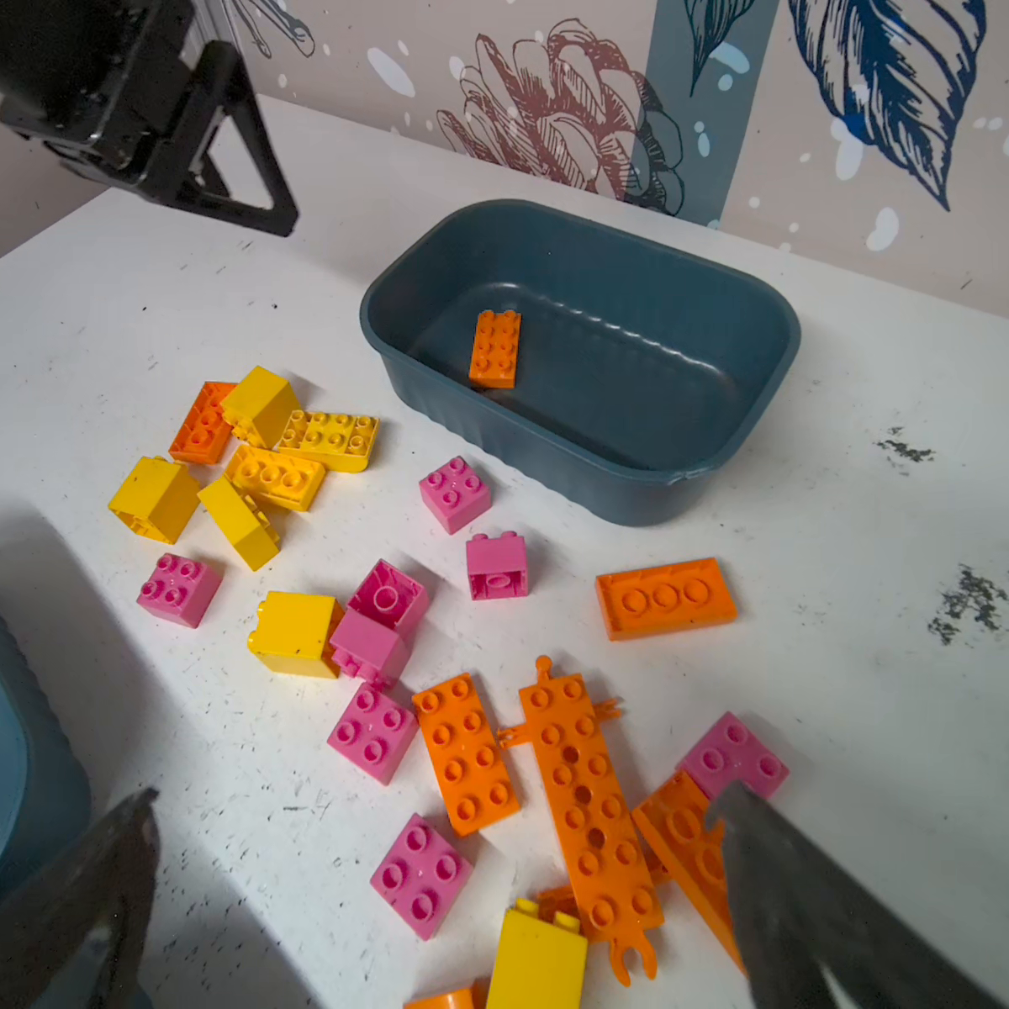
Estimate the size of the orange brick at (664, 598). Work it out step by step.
Actual size ≈ 6.5 cm
Edge pixels: (602, 609), (727, 588)
Size in pixels = √((727 − 602)² + (609 − 588)²) = 127 px
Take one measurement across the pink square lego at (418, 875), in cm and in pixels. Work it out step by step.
Actual size ≈ 3.2 cm
Edge pixels: (387, 855), (455, 900)
Size in pixels = √((455 − 387)² + (900 − 855)²) = 82 px
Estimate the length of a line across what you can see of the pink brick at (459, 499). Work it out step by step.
Actual size ≈ 3.5 cm
Edge pixels: (438, 469), (473, 519)
Size in pixels = √((473 − 438)² + (519 − 469)²) = 61 px
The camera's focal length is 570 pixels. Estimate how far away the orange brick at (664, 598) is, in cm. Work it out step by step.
Distance = focal length × actual size ÷ size in pixels = 570 × 6.5 ÷ 127 = 29.2 cm
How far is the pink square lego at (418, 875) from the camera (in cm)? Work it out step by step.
Distance = focal length × actual size ÷ size in pixels = 570 × 3.2 ÷ 82 = 22.2 cm
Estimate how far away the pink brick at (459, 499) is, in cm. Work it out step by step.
Distance = focal length × actual size ÷ size in pixels = 570 × 3.5 ÷ 61 = 32.7 cm
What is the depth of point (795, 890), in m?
0.074
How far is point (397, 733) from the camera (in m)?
0.270
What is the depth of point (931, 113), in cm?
35.9
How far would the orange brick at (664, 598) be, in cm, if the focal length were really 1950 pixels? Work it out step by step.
Distance = focal length × actual size ÷ size in pixels = 1950 × 6.5 ÷ 127 = 99.8 cm
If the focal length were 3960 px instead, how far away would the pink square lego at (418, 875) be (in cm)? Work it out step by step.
Distance = focal length × actual size ÷ size in pixels = 3960 × 3.2 ÷ 82 = 154.5 cm
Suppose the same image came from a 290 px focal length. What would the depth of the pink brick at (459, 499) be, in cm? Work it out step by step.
Distance = focal length × actual size ÷ size in pixels = 290 × 3.5 ÷ 61 = 16.6 cm
